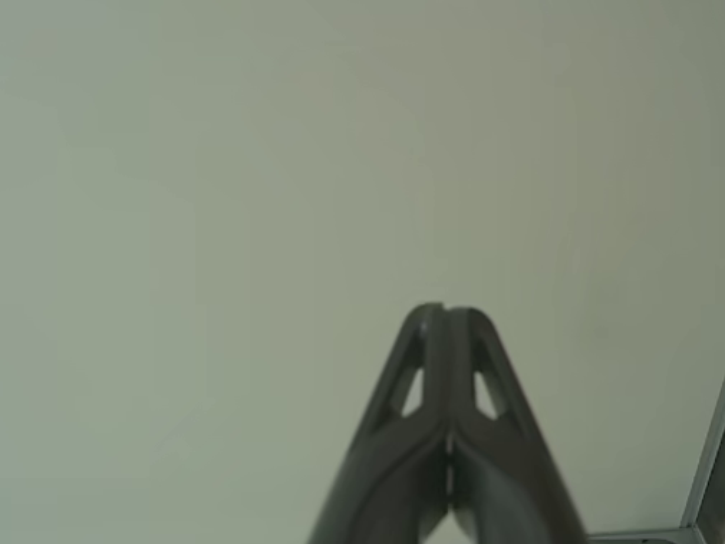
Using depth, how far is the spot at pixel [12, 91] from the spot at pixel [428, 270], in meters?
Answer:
0.399 m
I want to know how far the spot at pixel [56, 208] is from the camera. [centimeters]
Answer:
65.7 cm
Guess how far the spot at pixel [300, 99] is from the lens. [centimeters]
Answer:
61.4 cm
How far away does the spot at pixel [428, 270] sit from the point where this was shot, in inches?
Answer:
27.5 in
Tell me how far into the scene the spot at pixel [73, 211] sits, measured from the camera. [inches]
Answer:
26.0 in
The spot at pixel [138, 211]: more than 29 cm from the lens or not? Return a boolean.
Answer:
true
